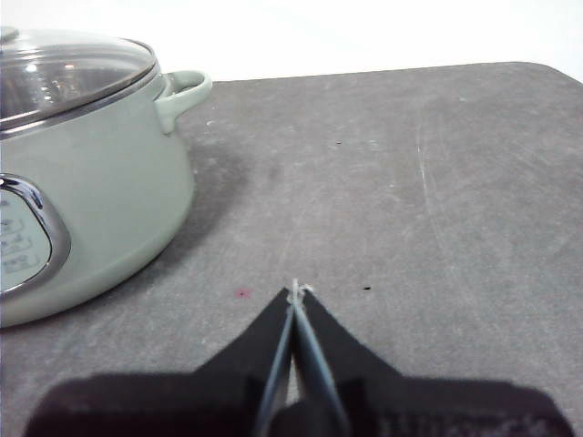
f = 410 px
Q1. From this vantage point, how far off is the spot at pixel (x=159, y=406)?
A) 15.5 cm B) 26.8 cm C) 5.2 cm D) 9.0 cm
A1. C

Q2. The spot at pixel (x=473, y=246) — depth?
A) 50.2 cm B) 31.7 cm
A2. B

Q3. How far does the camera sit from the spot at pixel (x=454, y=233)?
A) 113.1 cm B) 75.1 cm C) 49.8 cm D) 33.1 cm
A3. D

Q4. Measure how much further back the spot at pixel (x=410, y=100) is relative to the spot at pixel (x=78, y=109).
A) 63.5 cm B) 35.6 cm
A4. B

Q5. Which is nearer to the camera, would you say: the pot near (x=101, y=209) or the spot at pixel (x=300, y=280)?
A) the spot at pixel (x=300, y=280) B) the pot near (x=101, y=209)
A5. B

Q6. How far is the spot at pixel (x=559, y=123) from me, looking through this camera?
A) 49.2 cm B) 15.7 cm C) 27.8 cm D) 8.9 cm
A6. A

